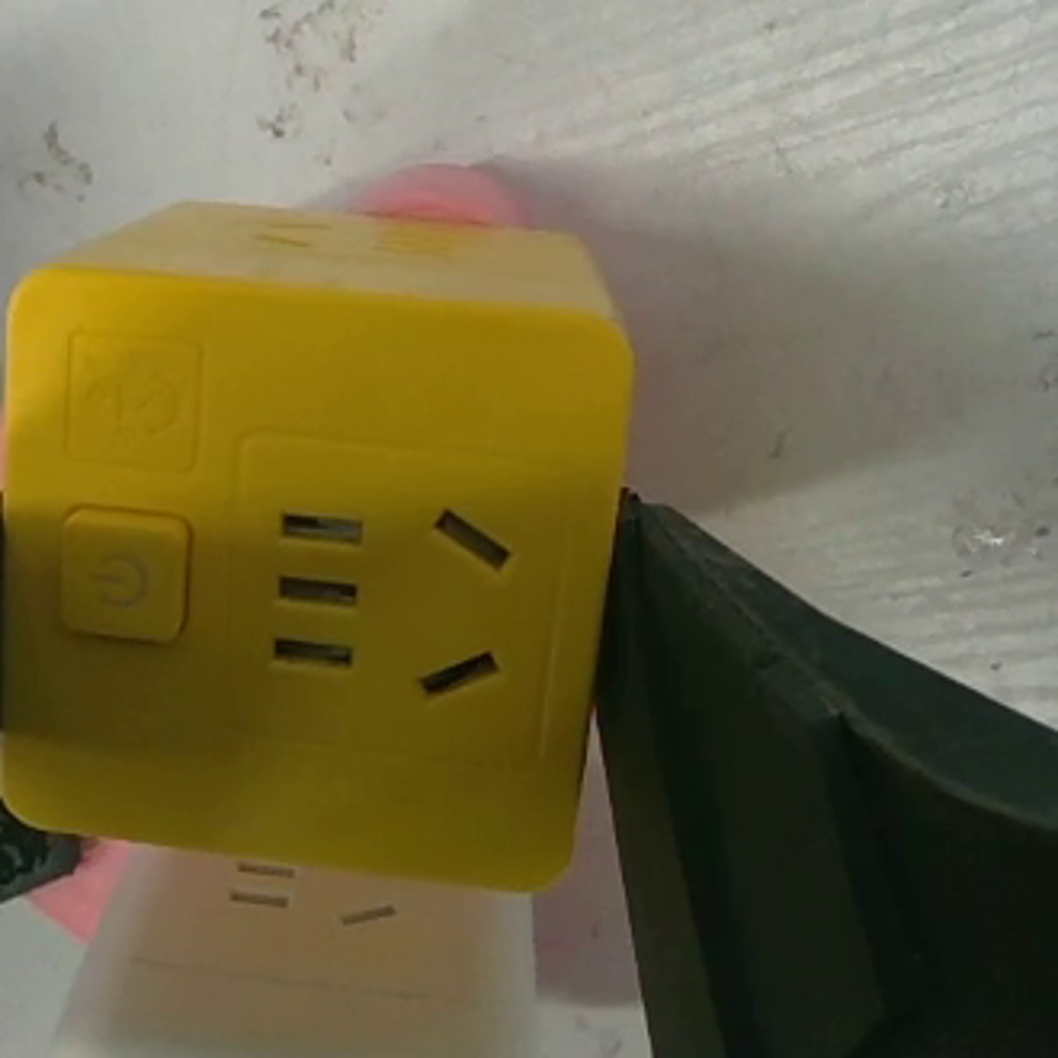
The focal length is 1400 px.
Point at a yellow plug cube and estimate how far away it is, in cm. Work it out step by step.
Location: (315, 386)
Edges: (5, 513), (609, 568)
Size in the image = sqrt((609 - 5)^2 + (568 - 513)^2) = 606 px
Physical size: about 5.7 cm
Distance from the camera = focal length * physical size / size in the image = 1400 * 5.7 / 606 = 13.2 cm
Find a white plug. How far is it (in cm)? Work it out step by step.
Location: (296, 992)
Edges: (78, 984), (533, 984)
Size in the image = 533 - 78 = 455 px
Physical size: about 5.5 cm
Distance from the camera = focal length * physical size / size in the image = 1400 * 5.5 / 455 = 16.9 cm
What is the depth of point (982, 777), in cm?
7.4
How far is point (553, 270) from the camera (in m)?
0.147
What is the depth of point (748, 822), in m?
0.093
